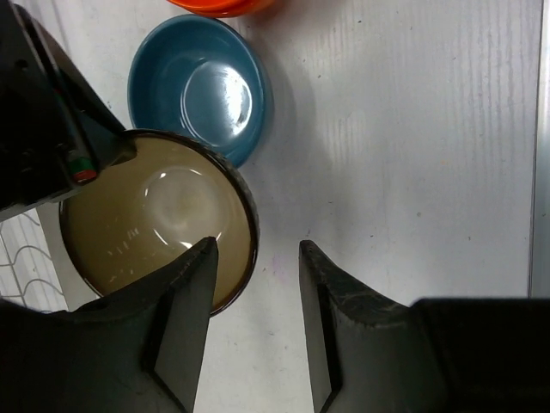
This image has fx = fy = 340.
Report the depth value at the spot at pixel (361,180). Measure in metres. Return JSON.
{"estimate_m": 0.257}

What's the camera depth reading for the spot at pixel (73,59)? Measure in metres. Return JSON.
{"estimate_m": 0.327}

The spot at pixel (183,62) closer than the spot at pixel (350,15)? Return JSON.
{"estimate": false}

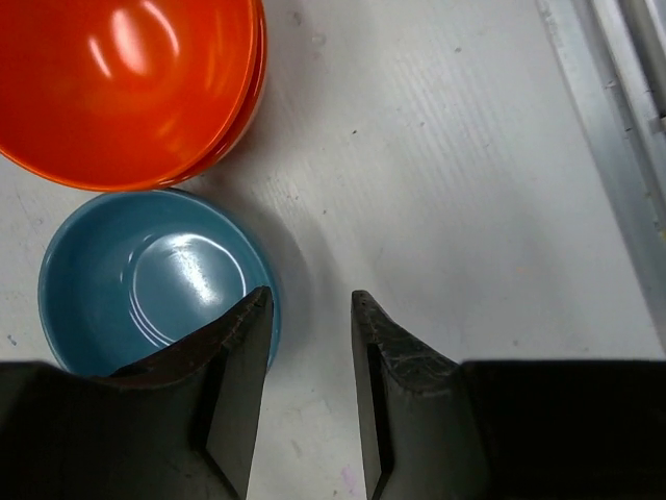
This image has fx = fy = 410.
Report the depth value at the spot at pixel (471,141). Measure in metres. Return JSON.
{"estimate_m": 0.205}

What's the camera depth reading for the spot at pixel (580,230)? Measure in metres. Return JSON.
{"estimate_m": 0.208}

